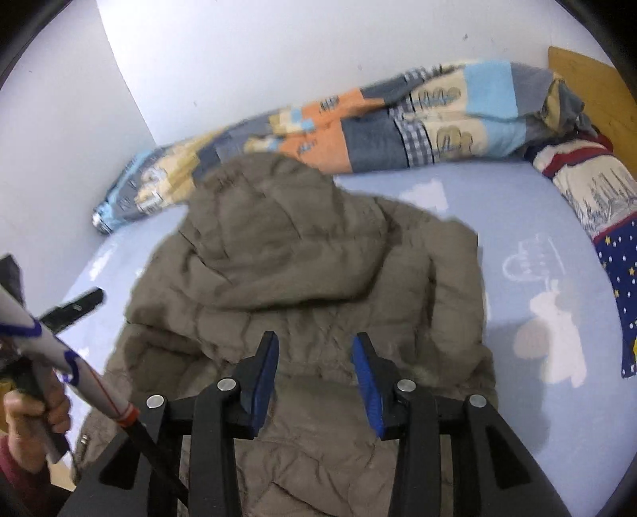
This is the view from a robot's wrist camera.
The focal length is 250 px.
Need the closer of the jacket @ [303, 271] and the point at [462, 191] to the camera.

the jacket @ [303, 271]

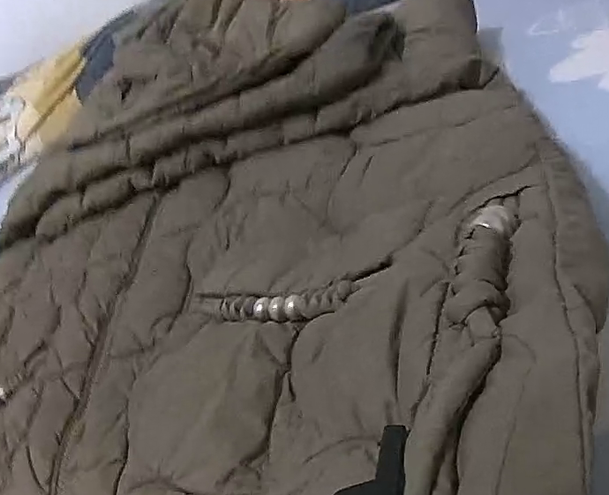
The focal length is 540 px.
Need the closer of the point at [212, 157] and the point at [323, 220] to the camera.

the point at [323, 220]

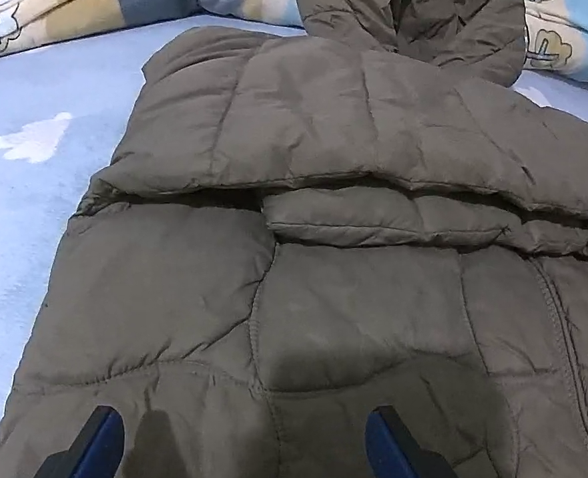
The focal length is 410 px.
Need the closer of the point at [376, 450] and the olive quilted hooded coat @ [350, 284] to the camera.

the point at [376, 450]

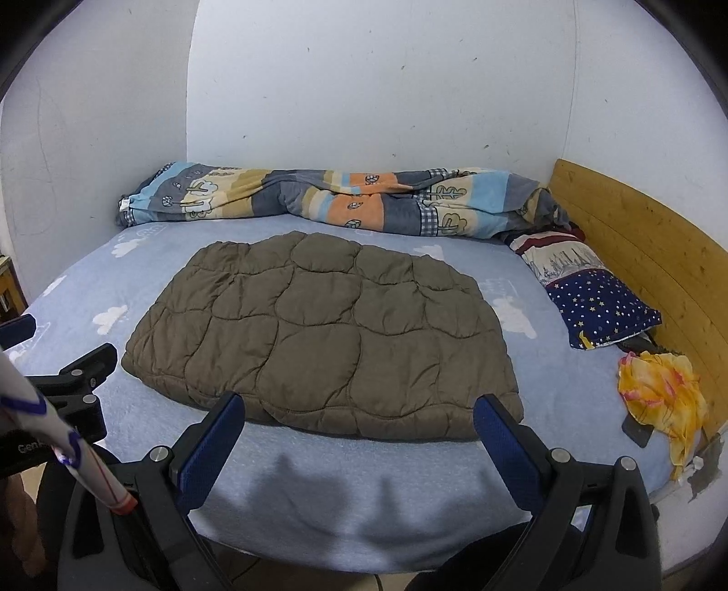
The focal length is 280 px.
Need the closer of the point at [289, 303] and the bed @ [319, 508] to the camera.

the bed @ [319, 508]

